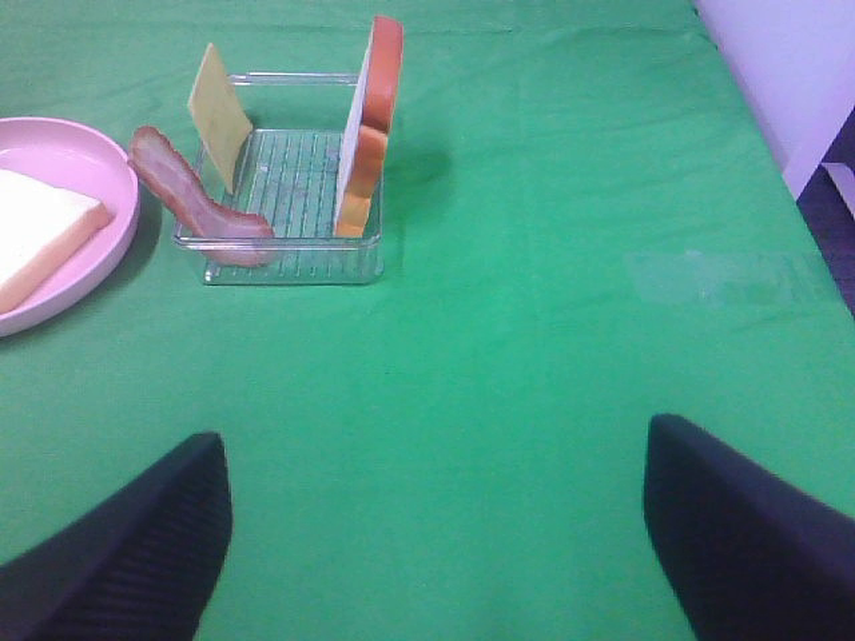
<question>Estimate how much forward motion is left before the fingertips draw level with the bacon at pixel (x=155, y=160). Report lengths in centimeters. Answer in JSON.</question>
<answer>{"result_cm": 32.4}</answer>
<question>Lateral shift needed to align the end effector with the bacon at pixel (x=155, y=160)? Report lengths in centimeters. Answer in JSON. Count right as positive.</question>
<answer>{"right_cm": -16.3}</answer>
